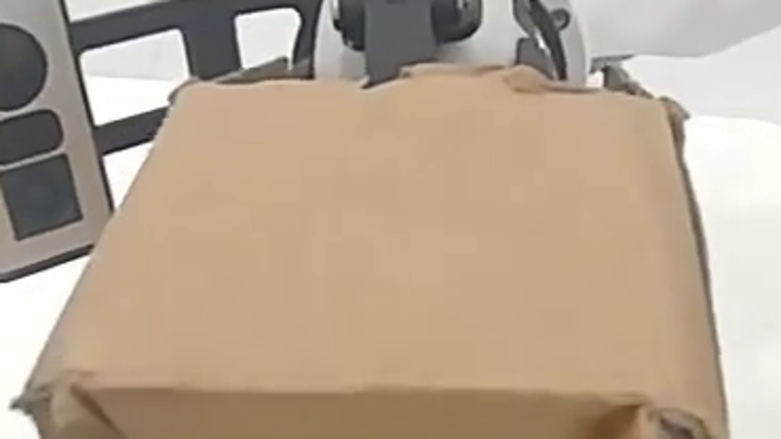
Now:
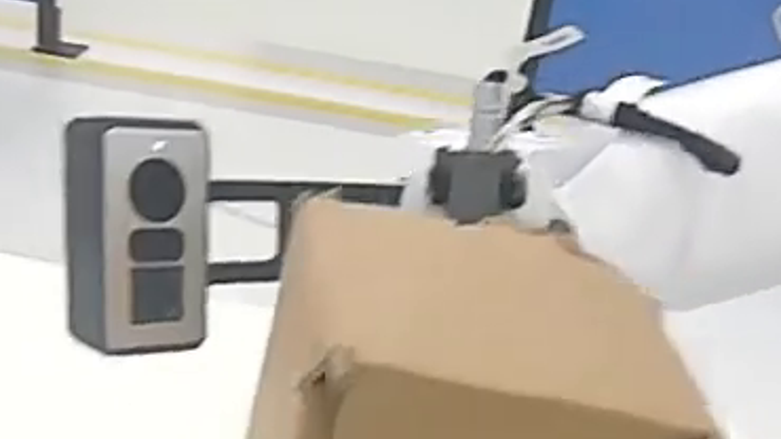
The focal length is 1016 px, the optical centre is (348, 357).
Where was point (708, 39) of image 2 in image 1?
out of view
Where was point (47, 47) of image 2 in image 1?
out of view
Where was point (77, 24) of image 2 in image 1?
out of view
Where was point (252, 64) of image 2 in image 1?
out of view
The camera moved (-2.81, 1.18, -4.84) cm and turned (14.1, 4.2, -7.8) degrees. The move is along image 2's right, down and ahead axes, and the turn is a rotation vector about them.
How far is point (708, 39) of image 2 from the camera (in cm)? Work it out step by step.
Match in image 1: out of view, so can't triangulate
Depth by eye: about 285.4 cm
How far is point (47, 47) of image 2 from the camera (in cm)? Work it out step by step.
Match in image 1: out of view, so can't triangulate
Depth by eye: about 301.7 cm
